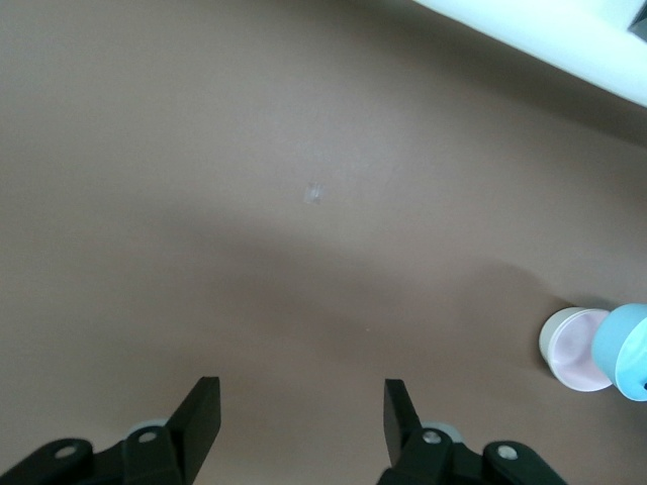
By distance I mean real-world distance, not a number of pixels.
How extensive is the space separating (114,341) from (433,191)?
1.479ft

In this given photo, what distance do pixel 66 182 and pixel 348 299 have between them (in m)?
0.375

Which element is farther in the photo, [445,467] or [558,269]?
[558,269]

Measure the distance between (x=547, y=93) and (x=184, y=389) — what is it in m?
0.601

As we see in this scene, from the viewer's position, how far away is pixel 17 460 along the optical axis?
52.4 cm

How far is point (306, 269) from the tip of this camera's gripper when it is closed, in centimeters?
33.9

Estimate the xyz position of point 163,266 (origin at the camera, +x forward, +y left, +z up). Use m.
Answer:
(0.490, 0.205, -0.024)

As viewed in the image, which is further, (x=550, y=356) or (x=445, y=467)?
(x=550, y=356)

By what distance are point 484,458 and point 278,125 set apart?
0.434 metres

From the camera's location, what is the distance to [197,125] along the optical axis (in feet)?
1.537

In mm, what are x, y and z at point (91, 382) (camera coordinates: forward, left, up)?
(510, 309, -178)

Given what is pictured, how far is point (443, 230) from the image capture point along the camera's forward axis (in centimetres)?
50.3

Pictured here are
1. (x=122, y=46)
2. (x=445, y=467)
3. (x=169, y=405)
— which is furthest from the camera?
(x=169, y=405)

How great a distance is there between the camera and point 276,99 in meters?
0.469

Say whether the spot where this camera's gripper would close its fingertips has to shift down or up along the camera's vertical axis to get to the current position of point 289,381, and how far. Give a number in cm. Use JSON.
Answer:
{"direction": "down", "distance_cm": 11.8}

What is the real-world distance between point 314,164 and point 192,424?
0.393 m

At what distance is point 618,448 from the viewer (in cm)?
57.0

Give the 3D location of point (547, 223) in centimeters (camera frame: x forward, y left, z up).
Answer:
(51.1, -29.0, 3.0)

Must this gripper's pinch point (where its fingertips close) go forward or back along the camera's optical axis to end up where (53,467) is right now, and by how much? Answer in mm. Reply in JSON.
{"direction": "back", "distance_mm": 68}

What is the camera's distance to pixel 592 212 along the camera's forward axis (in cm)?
51.3

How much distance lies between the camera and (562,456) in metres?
0.566

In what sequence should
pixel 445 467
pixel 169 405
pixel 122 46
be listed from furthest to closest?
pixel 169 405, pixel 122 46, pixel 445 467

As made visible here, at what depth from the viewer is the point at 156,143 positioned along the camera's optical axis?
469 millimetres

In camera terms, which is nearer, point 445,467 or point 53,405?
point 445,467

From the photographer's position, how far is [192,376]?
514 mm

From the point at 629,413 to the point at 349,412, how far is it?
1.337ft

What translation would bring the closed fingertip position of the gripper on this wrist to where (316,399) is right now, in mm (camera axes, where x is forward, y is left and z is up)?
(367, 3, -145)
